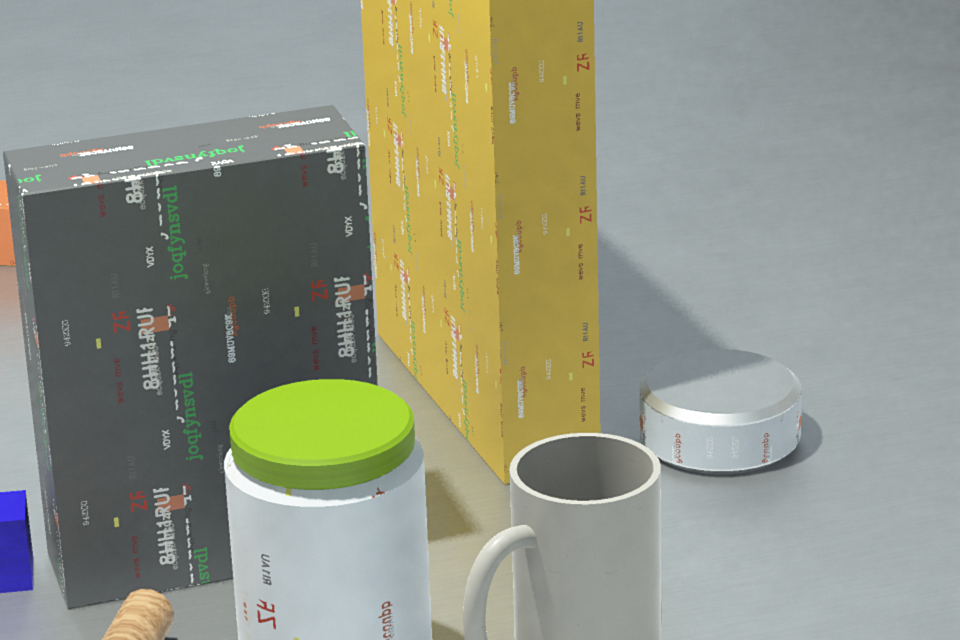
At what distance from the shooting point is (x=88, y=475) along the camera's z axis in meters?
1.316

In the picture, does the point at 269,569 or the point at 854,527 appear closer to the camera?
the point at 269,569

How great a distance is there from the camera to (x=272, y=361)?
4.338ft

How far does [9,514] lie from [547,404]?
0.280 metres

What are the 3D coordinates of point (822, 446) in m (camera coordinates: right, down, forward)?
(0.180, 0.067, 1.469)

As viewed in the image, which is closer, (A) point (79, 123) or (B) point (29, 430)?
(B) point (29, 430)

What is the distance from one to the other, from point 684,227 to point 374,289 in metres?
0.207

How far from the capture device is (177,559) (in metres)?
1.349

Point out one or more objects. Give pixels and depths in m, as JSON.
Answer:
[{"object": "box", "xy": [178, 324], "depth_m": 1.299}, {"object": "jar", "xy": [328, 515], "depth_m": 1.205}]

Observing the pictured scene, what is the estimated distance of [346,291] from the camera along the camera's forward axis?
51.94 inches

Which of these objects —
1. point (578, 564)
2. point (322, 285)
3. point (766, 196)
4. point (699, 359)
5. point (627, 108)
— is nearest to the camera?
point (578, 564)

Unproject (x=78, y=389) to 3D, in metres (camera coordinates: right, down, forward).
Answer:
(-0.187, 0.032, 1.297)

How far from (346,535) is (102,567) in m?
0.179

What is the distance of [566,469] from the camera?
1.249 m

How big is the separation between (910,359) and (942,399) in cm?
5.1

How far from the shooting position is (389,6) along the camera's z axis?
1.477 m

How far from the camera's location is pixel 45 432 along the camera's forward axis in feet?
4.307

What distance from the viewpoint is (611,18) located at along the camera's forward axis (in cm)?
210.1
